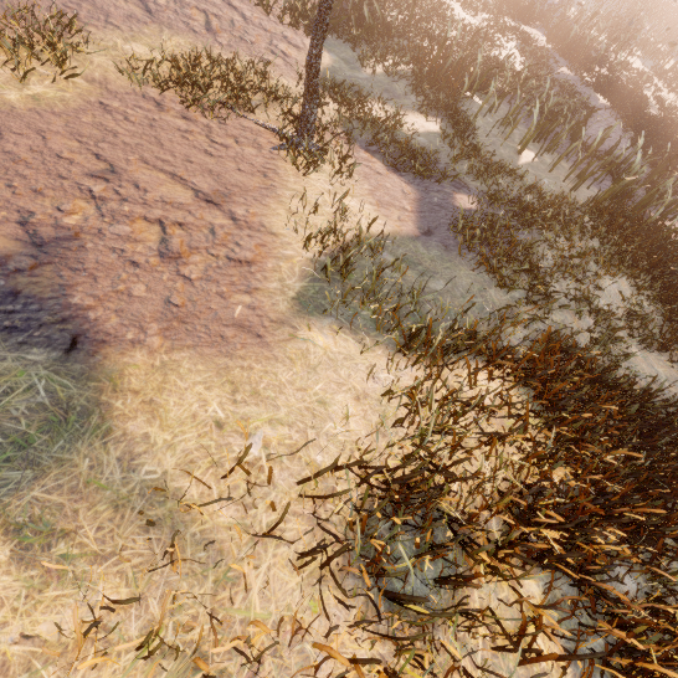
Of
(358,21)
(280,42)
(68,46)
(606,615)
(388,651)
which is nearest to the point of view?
(388,651)

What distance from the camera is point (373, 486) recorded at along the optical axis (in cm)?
303

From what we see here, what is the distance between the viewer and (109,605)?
2.19 meters

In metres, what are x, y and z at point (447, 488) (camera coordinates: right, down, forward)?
(0.89, 1.23, 3.22)

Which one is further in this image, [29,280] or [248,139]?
[248,139]

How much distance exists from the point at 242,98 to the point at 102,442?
697 centimetres

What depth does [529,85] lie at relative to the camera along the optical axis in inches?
499

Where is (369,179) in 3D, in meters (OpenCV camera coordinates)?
(0.54, -2.84, 7.23)

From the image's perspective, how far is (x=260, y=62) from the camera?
28.5 feet

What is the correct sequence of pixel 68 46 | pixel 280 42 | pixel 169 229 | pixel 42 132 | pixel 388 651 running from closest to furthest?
pixel 388 651 < pixel 169 229 < pixel 42 132 < pixel 68 46 < pixel 280 42

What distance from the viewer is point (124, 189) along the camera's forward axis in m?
4.90

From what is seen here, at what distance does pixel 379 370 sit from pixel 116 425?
7.92 ft

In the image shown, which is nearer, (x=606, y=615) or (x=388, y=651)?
(x=388, y=651)

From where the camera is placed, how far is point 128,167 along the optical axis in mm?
5251

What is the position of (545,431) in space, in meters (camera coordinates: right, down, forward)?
(2.13, 0.96, 4.07)

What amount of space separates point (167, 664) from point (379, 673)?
1216 millimetres

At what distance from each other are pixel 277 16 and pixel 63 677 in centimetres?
1217

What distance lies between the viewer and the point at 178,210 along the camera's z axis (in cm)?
494

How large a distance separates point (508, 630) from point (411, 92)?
432 inches

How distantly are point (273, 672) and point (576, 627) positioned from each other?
2513 mm

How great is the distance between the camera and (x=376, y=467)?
299 centimetres

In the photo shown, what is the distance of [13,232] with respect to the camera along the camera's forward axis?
3.88 m
